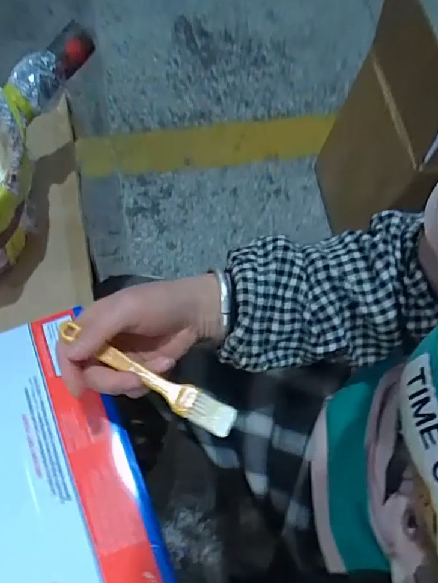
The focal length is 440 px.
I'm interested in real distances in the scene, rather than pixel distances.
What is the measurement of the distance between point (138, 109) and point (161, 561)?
1.57 meters

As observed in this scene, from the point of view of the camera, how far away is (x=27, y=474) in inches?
12.98

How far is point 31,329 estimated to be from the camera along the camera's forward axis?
0.40 meters

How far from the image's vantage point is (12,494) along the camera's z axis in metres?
0.32

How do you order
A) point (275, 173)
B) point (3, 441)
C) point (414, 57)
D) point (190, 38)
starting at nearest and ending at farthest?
point (3, 441) < point (414, 57) < point (275, 173) < point (190, 38)

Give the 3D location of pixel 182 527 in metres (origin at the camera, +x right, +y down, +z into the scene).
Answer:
(-0.084, 0.582, 0.988)

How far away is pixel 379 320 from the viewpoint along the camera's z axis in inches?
14.16

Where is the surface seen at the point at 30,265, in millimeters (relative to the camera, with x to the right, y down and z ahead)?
(-198, -26, 449)

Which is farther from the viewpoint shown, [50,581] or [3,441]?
[3,441]

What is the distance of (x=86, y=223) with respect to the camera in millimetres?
1334

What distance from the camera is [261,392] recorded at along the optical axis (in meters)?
0.46

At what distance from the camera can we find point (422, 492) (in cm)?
23.1

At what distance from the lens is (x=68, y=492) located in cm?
32.4

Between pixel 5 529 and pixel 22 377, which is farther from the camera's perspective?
pixel 22 377

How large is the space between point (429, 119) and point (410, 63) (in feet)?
0.70

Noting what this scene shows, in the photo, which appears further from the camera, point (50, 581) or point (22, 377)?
point (22, 377)

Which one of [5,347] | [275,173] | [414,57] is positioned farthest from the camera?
[275,173]

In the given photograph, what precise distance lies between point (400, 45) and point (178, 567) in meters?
1.37

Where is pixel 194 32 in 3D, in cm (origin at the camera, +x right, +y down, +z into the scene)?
(-11.3, -92.3, 184.3)

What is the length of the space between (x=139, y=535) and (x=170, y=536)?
30.66 inches

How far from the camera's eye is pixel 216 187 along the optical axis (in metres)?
1.46

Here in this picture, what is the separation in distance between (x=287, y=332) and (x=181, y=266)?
0.98 meters

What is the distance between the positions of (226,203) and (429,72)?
59.1 cm
